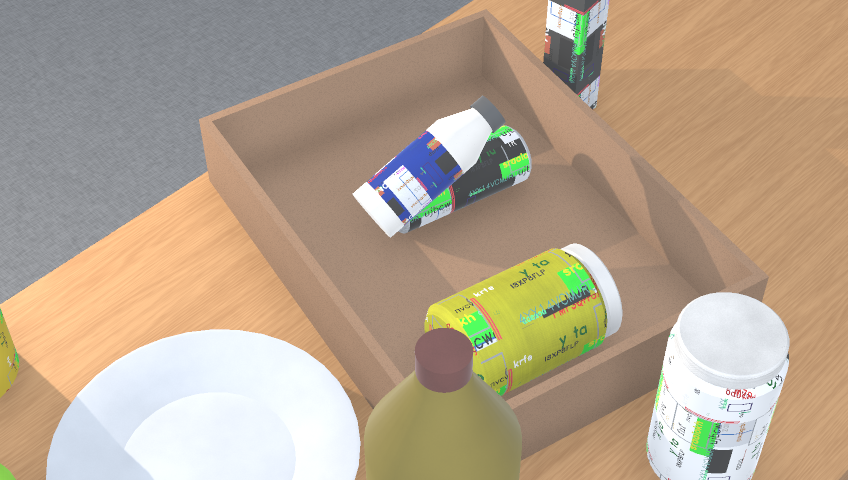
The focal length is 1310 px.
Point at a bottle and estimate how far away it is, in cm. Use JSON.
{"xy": [428, 166], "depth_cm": 106.7}
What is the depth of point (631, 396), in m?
1.025
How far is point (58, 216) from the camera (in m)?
2.010
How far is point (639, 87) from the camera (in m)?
1.289
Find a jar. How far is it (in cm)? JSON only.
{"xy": [717, 389], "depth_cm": 87.5}
